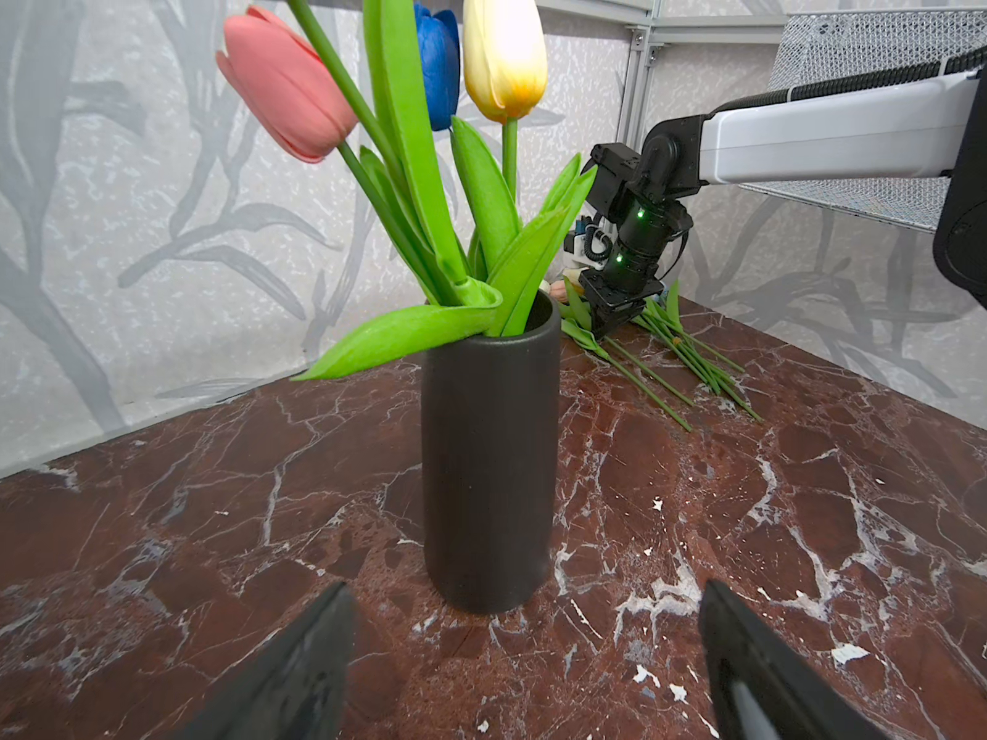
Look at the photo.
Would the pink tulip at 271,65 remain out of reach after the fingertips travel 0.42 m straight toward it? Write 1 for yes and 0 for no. 0
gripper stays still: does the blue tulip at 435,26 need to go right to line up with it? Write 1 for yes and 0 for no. 1
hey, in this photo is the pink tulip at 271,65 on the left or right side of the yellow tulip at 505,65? Left
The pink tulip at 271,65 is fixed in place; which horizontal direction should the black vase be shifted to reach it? Left
